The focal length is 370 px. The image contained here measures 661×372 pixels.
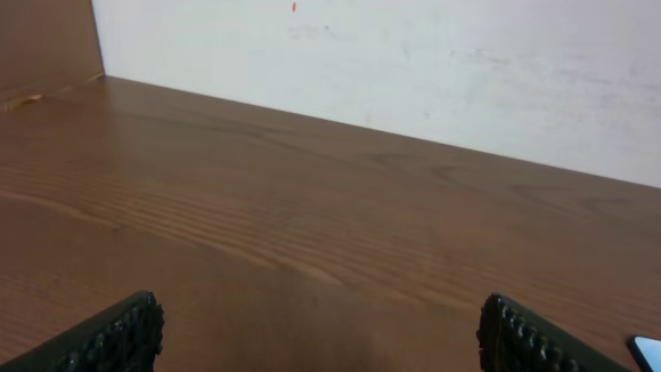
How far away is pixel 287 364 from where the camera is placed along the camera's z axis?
0.836ft

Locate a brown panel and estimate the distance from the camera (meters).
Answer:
(19,33), 0.497 meters

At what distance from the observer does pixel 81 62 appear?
1.973ft

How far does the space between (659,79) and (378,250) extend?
1.542 feet

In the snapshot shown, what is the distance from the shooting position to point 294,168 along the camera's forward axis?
47.7cm

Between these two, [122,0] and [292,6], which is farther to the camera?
[122,0]

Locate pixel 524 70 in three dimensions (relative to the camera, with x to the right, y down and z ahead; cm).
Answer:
(27.7, -16.5, 52.7)

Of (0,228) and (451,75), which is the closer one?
(0,228)

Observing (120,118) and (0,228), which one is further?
(120,118)

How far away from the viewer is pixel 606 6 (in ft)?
1.551

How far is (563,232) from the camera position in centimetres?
43.7

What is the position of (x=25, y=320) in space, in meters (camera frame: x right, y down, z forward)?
(-0.213, 0.094, 0.254)

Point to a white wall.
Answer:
(414,55)

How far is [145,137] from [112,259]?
231mm

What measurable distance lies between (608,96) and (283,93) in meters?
0.480

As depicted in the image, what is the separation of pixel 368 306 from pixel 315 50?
40.6cm

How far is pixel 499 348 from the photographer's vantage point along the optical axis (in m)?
0.086

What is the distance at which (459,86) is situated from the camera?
55.5 cm

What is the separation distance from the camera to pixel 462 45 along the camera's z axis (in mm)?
527
